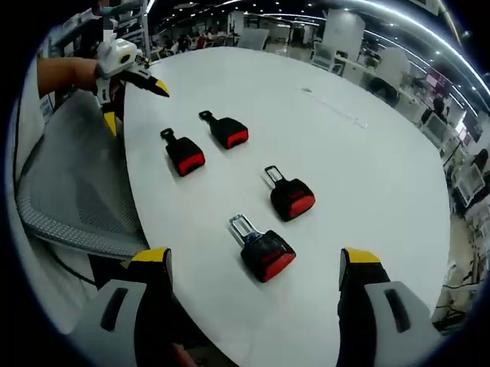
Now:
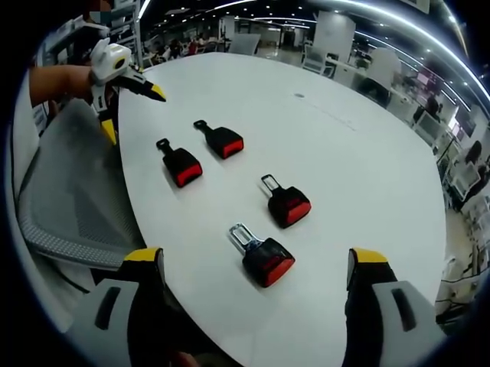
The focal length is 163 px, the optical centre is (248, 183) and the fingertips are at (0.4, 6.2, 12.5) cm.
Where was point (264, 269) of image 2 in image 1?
[263, 263]
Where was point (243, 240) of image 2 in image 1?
[242, 231]
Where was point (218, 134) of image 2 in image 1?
[223, 125]
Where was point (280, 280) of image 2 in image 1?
[279, 276]
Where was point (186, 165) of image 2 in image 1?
[189, 154]
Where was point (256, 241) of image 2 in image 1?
[256, 233]
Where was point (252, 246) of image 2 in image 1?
[251, 238]
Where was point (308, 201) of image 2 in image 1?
[312, 194]
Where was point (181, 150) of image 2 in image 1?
[184, 139]
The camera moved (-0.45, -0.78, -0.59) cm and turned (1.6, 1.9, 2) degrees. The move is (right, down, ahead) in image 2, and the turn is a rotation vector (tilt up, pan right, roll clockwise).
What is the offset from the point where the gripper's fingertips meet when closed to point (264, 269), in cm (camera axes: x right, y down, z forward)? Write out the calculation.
Same point in image 1: (263, 263)
Lens distortion: small
With the camera's turn undone = (263, 263) rotated by (-1.6, -1.9, -2) degrees = (261, 268)
Parallax in x = 261 − 264 = -3 px, too small to triangulate
Estimated depth ≈ 16.7 cm
Right of the camera ≈ 1.8 cm
Down from the camera ≈ 9.8 cm
Offset = (right, down, depth) − fingertips = (1.8, 9.8, 16.7) − (0.4, 6.2, 12.5) = (1.4, 3.6, 4.2) cm
Would closing now pinch that exact spot? no
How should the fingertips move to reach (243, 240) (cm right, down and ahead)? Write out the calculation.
Same point in image 1: (242, 231)
Lens distortion: small
With the camera's turn undone = (242, 231) rotated by (-1.6, -1.9, -2) degrees = (238, 236)
Parallax in x = 238 − 243 = -5 px, too small to triangulate
Estimated depth ≈ 21.4 cm
Right of the camera ≈ -0.7 cm
Down from the camera ≈ 7.8 cm
Offset = (right, down, depth) − fingertips = (-0.7, 7.8, 21.4) − (0.4, 6.2, 12.5) = (-1.1, 1.6, 8.9) cm
Would closing now pinch that exact spot? no
